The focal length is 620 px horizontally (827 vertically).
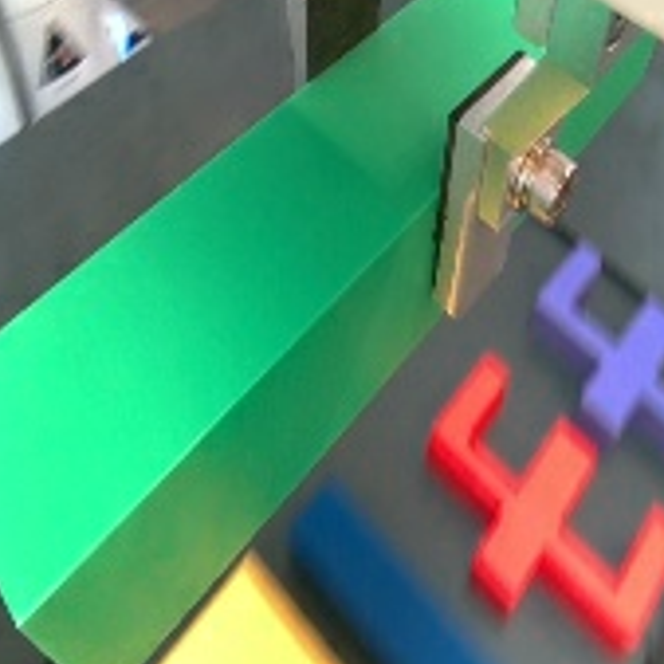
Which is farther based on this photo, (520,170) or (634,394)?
(634,394)

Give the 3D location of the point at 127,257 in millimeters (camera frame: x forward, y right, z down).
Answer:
(112, -37, -10)

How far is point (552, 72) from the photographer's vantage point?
10.5 centimetres

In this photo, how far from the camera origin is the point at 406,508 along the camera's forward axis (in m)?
0.424

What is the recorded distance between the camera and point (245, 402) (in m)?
0.101

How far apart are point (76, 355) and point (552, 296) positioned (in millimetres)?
427

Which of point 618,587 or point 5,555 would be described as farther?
point 618,587

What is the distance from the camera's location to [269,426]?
0.110m

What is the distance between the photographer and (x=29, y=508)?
0.299ft

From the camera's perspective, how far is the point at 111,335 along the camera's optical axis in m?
0.104

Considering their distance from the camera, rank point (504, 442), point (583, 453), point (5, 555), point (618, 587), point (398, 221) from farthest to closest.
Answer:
1. point (504, 442)
2. point (583, 453)
3. point (618, 587)
4. point (398, 221)
5. point (5, 555)

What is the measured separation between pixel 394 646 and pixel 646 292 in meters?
0.318

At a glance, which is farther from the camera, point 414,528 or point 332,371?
point 414,528

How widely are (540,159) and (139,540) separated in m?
0.080

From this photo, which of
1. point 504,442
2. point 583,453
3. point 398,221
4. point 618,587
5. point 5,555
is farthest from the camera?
point 504,442

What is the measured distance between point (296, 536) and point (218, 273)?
0.287 metres

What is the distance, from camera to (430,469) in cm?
43.8

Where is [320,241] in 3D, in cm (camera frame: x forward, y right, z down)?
(11.3, -0.2, -1.2)

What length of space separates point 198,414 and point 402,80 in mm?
73

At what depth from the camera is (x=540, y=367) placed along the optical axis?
18.82 inches

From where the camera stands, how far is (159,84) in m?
0.409

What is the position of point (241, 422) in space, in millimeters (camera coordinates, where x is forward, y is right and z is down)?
(103, -15, 11)
